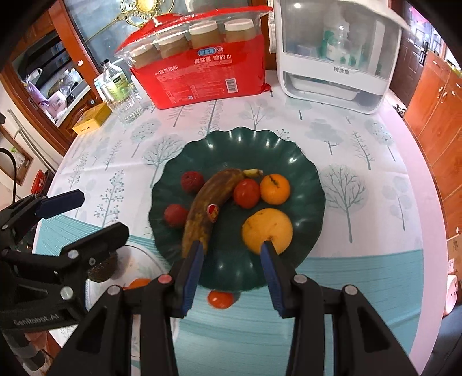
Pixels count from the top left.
Q1. Determine the physical width of the red cherry tomato at (x=246, y=195). Answer in mm. Digits only.
A1. 34

Q2. If I'm looking through this camera, how far away is the green plate? Answer in mm. Digits only.
A2. 200

Q3. Which has more distance from the camera: the yellow box at (x=93, y=118) or the banana?
A3. yellow box

